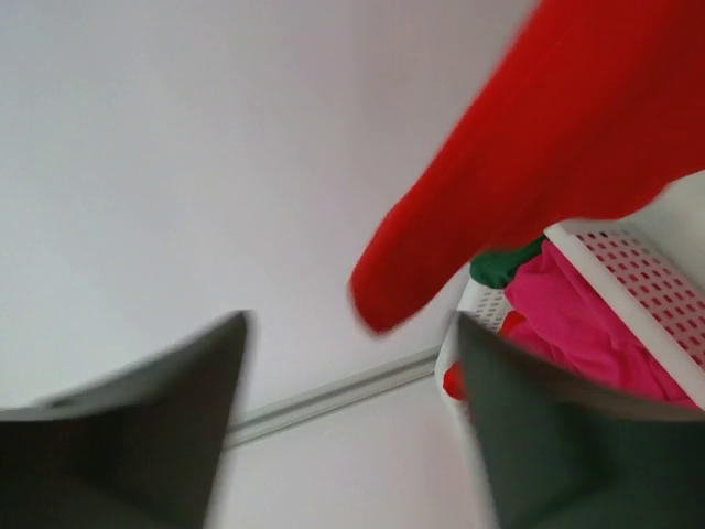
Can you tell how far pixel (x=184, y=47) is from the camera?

~0.198 m

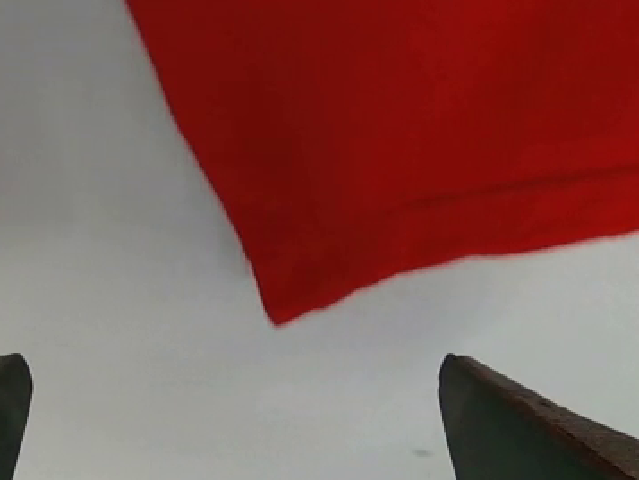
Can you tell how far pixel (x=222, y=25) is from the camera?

~0.140 m

